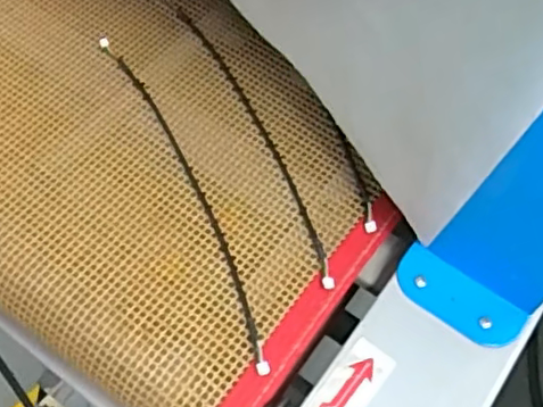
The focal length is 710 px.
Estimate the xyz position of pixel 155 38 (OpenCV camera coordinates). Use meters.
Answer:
(-0.089, -0.127, 0.535)

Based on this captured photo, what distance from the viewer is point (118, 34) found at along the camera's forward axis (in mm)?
536

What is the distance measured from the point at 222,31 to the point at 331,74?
13.8 cm

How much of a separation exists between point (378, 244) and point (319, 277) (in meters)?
0.049

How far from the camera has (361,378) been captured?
0.397 metres

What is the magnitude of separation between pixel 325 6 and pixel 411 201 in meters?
0.123

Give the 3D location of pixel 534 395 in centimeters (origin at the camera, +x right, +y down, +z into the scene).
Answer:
(36.9, 27.0, 101.4)

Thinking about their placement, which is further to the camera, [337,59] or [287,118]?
[287,118]

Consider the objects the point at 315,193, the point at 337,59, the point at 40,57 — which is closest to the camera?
the point at 337,59

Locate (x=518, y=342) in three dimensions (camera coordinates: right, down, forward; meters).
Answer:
(0.142, 0.081, 0.416)

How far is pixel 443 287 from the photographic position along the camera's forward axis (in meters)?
0.429

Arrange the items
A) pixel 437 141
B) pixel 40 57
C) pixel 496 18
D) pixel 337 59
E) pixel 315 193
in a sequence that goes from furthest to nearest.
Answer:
pixel 40 57
pixel 315 193
pixel 337 59
pixel 437 141
pixel 496 18

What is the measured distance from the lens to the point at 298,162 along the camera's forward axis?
0.492m

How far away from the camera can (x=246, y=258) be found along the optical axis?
44.4 centimetres

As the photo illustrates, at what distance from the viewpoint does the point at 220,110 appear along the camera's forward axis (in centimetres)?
50.6

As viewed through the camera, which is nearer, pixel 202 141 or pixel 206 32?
pixel 202 141

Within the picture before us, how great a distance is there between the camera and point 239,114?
508mm

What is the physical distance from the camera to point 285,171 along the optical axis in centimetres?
48.6

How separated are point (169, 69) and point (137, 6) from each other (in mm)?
69

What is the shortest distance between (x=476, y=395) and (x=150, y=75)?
311 mm

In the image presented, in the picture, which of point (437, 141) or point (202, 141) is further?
point (202, 141)

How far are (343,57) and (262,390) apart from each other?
20.1cm

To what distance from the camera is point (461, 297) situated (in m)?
0.426
